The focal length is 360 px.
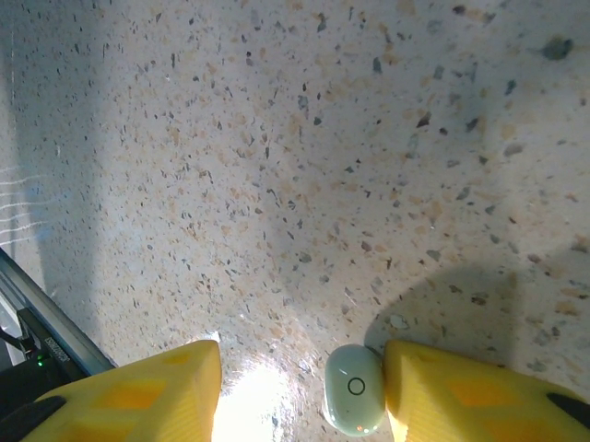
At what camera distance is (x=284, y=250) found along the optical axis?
10.7 cm

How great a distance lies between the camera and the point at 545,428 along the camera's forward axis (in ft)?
0.181

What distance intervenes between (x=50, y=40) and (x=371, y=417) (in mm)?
212

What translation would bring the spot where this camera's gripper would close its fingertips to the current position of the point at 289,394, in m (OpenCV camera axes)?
(-0.004, 0.024, 0.032)

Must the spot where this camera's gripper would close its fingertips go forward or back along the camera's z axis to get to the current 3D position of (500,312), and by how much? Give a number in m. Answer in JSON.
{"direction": "back", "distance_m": 0.021}

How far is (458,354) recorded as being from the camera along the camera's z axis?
0.260ft

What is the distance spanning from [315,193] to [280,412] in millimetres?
86

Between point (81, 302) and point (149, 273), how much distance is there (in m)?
0.122

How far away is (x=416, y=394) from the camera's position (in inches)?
2.73

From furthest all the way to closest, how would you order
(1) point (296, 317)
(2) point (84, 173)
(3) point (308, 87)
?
(2) point (84, 173) → (1) point (296, 317) → (3) point (308, 87)

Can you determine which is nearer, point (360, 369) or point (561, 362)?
point (561, 362)

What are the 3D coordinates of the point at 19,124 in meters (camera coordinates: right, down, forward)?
(-0.184, -0.067, 0.238)

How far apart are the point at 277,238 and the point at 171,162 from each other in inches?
2.18

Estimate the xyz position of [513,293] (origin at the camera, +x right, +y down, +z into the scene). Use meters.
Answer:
(0.042, 0.013, 0.069)

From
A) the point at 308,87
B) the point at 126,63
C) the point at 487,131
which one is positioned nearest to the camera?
the point at 487,131

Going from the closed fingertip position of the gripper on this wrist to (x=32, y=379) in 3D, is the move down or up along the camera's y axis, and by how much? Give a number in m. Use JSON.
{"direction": "down", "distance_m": 0.098}

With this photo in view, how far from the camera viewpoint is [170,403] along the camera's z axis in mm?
61

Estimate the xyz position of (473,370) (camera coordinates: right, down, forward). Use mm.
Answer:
(36, 29, 72)

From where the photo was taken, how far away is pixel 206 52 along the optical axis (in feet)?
0.347

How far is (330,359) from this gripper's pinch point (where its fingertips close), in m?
0.008

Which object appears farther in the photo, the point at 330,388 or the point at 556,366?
the point at 330,388

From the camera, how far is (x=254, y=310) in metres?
0.124

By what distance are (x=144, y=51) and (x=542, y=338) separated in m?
0.142

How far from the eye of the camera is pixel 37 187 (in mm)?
249

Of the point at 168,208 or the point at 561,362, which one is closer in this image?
the point at 561,362

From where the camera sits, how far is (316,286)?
0.337 feet
